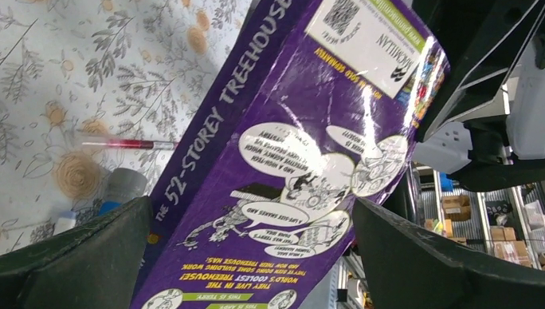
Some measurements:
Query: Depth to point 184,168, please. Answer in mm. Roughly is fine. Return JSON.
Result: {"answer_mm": 143}
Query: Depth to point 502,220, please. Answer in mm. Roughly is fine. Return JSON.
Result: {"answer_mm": 3657}
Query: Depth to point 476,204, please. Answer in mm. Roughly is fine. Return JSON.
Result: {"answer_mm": 3853}
